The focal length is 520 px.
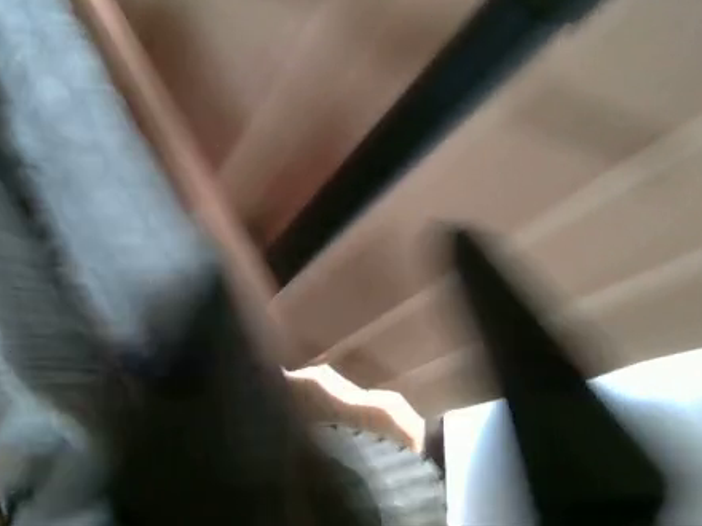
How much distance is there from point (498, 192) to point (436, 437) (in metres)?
0.873

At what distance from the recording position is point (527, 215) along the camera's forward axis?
0.606 metres

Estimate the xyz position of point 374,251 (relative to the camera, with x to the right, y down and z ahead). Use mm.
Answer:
(29, -15, 685)

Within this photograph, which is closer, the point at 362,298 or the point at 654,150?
the point at 654,150

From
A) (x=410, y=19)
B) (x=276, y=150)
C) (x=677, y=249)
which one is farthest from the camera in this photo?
(x=677, y=249)

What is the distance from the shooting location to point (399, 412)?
128.8cm

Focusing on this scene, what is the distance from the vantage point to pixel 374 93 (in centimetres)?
43.2

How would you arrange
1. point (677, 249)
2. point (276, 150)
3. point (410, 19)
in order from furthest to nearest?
point (677, 249), point (276, 150), point (410, 19)

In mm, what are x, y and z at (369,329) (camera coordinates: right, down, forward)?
(32, 119, 942)

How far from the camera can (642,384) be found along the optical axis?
89.2 centimetres

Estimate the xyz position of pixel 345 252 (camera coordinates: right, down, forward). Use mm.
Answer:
(-8, -14, 706)

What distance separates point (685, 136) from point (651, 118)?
0.160ft

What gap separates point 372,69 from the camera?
0.413 metres

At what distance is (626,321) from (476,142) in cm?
48.7

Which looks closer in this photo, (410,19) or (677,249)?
(410,19)

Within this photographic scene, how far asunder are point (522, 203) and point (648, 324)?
0.388 meters

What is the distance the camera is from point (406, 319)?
90.1cm

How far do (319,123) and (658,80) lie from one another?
0.901ft

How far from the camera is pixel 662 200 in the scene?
1.902 feet

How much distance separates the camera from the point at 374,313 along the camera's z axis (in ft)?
2.888

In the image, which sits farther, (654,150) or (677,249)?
(677,249)

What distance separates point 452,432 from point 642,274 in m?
0.647

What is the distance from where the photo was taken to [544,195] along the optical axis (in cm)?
57.1
